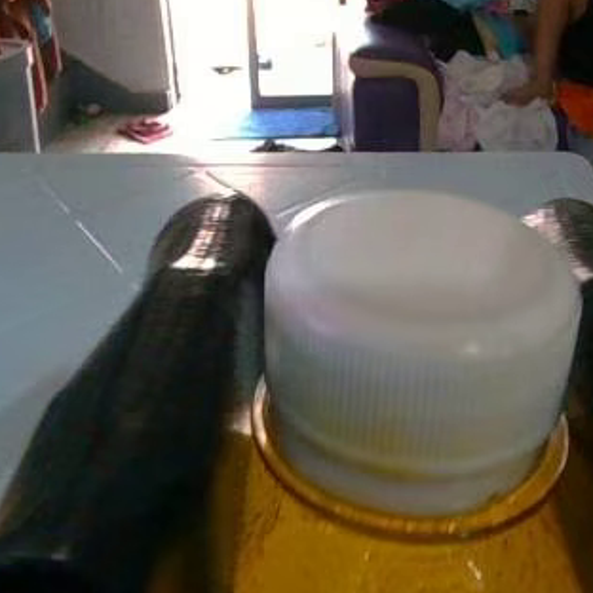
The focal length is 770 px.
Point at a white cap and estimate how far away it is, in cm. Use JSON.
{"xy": [424, 312], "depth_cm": 6.3}
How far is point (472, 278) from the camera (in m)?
0.067
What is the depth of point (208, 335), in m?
0.065
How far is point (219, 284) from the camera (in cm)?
7.2
